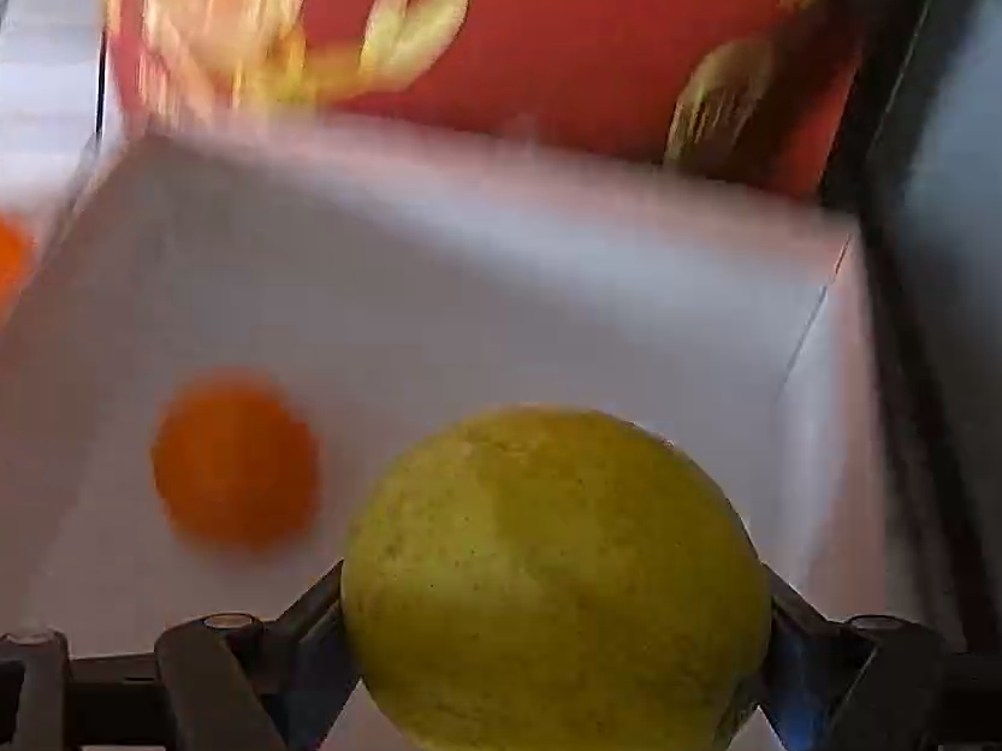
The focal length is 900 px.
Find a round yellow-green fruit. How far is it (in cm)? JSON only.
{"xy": [558, 602], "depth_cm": 10.2}
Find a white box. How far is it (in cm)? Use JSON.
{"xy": [420, 278], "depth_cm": 24.5}
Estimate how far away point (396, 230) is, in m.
0.234
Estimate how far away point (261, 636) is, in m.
0.094
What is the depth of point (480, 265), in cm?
23.9
